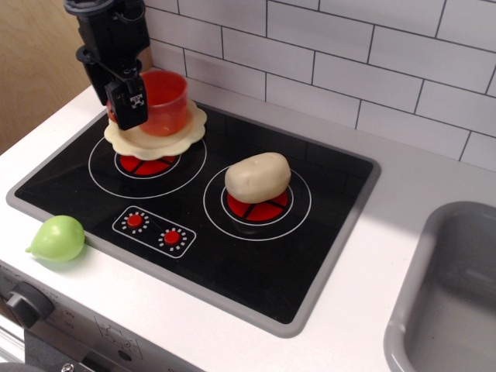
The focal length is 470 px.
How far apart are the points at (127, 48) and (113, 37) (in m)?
0.016
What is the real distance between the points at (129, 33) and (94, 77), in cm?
7.1
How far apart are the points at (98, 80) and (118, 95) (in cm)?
6.4
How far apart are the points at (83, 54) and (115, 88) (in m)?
0.062
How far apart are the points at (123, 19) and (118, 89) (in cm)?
5.4
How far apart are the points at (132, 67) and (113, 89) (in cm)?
2.4
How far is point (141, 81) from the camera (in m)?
0.387
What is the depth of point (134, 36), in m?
0.384
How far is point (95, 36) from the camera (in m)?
0.364
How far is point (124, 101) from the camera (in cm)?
39.0
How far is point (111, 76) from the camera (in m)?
0.397
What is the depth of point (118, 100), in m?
0.385
